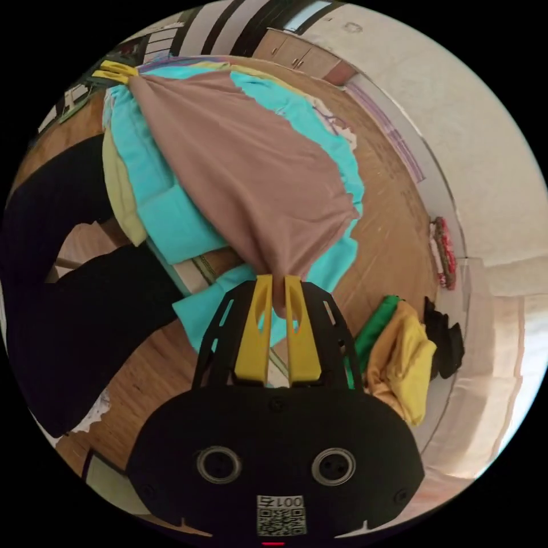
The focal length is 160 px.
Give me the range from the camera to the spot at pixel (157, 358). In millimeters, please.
580 millimeters
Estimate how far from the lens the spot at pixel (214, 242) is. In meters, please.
0.184 meters
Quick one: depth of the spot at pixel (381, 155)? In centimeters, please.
67.2 centimeters
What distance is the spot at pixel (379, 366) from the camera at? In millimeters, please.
262 millimeters
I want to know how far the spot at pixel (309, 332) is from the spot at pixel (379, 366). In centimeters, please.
31.6 centimeters
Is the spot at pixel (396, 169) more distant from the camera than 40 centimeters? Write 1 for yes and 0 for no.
1
